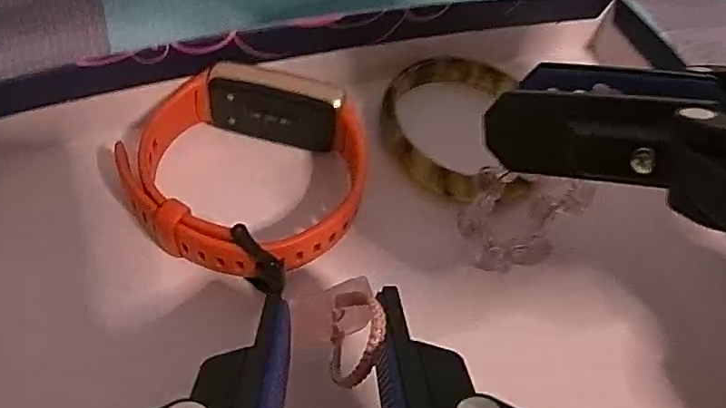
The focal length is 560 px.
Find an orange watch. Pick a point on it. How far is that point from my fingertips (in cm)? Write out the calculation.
Where the fingertips would meet: pixel (326, 310), depth ≈ 13.1 cm
Orange watch: pixel (255, 101), depth ≈ 16.7 cm
Forward = object depth - fingertip depth = 16.7 - 13.1 = 3.6 cm
Right of the fingertips ≈ -2.1 cm
Down from the fingertips ≈ -5.4 cm
Straight-line distance = √(forward² + right² + down²) = √(3.6² + (-2.1)² + (-5.4)²) = 6.8 cm
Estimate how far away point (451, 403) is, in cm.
8.3
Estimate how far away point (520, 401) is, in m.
0.134
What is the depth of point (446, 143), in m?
0.189
